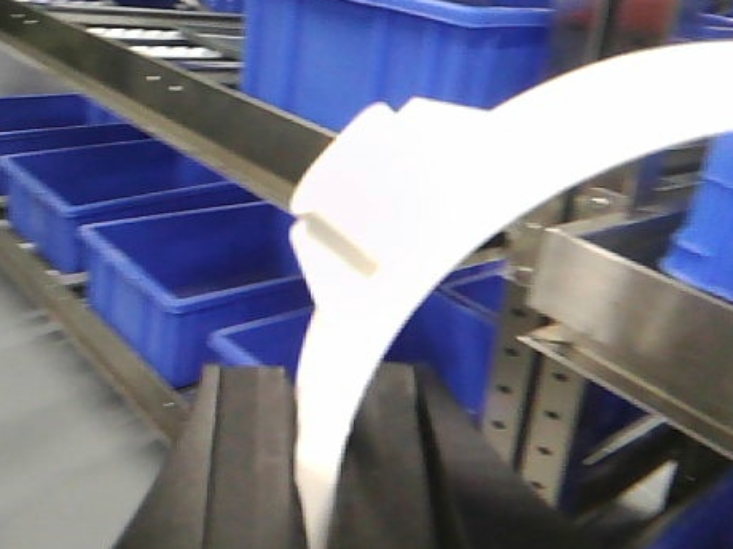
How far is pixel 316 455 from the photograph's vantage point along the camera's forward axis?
94mm

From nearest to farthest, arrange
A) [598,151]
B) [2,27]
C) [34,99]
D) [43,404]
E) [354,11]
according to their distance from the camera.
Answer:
[598,151], [354,11], [2,27], [43,404], [34,99]

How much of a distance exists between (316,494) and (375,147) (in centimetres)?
4.4

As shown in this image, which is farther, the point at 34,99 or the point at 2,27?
the point at 34,99

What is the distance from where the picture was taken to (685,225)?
622 mm

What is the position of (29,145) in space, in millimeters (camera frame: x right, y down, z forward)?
(-818, -312, 1864)

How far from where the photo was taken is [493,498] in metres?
0.083

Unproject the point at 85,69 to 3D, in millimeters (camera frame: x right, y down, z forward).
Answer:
(-427, -312, 1161)

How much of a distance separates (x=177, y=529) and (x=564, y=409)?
823mm

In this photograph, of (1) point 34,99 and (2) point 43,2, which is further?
(1) point 34,99

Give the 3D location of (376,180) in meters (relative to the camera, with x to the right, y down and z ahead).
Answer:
(0.001, -0.012, 0.101)

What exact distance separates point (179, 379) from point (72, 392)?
63.7 centimetres

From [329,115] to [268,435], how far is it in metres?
0.783

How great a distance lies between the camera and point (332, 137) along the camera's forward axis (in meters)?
0.788

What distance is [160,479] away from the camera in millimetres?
88

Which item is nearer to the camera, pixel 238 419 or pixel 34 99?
pixel 238 419

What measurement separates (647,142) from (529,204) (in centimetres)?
1.7

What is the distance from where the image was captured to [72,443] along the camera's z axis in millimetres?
1659

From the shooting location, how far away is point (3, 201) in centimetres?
183.1

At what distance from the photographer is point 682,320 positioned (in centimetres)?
57.9

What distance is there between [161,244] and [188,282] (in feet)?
0.345

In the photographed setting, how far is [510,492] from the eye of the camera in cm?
8.5

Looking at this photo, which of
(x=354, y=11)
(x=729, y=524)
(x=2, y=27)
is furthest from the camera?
(x=2, y=27)
